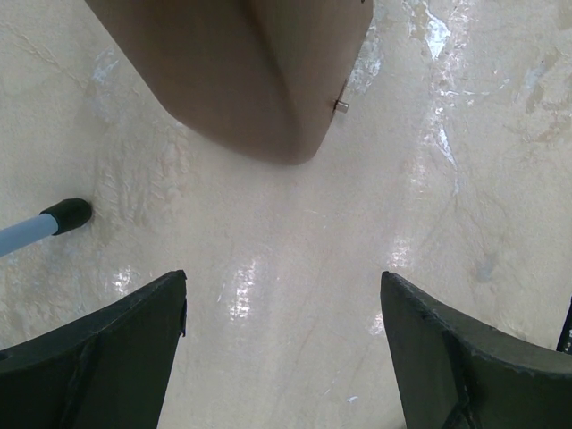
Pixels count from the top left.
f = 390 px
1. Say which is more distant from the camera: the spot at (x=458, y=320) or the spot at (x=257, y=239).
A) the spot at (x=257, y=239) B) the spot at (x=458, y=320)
A
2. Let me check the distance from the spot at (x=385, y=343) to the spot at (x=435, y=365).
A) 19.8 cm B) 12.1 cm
A
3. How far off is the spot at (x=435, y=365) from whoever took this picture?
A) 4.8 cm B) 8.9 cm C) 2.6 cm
B
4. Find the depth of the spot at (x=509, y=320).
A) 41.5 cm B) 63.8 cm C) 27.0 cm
C
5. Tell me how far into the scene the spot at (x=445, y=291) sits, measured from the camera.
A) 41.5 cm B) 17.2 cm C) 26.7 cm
C
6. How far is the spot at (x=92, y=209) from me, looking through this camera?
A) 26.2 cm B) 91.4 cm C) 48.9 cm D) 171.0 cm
A
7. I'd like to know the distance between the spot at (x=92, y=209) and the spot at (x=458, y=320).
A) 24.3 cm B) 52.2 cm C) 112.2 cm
A
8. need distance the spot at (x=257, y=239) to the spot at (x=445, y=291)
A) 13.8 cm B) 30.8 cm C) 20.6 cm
A
